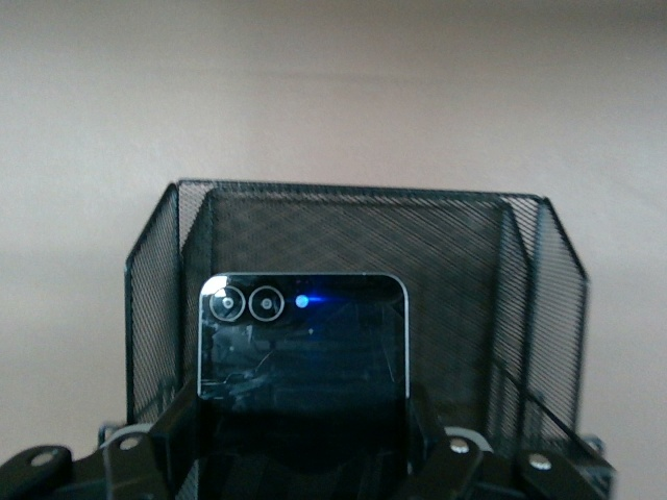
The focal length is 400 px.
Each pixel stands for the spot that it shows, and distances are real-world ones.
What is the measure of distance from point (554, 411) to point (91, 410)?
14.23 inches

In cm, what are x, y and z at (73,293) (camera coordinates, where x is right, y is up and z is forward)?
(-22.2, -3.5, 33.9)

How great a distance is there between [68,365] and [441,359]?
1.049ft

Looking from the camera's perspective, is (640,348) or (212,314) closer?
(212,314)

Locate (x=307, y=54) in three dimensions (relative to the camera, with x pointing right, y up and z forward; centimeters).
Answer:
(-2.3, 15.9, 32.3)

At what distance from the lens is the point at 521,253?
0.955ft

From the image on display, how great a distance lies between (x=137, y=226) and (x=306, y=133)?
6.33 inches

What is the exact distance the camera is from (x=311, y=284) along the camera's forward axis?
0.151 meters

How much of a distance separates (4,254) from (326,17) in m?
0.332

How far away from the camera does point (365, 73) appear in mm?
324

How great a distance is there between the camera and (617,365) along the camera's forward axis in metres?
0.342

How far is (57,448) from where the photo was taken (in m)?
0.105

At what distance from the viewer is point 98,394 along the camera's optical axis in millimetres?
345

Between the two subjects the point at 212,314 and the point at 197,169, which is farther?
the point at 197,169

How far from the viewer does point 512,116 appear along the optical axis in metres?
0.327

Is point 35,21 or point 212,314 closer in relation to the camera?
point 212,314

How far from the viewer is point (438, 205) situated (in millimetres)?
330

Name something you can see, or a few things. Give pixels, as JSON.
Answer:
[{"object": "black wire-mesh basket", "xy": [521, 314]}]
